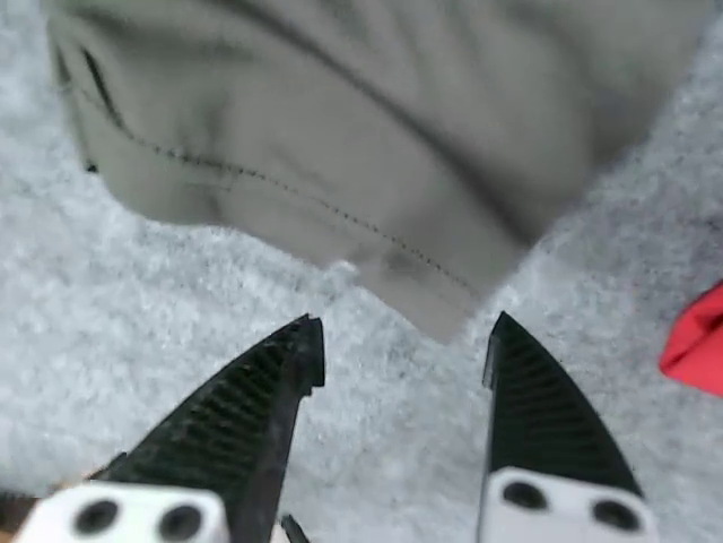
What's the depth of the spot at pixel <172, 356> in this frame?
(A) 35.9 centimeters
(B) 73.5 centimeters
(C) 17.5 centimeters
C
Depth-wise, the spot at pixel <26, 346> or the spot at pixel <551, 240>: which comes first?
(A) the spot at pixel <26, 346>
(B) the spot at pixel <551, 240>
B
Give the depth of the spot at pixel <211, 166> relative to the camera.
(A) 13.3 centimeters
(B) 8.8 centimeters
A
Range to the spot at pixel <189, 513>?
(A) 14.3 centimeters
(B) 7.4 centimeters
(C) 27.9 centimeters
B
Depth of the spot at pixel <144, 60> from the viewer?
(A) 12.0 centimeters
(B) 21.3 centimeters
A
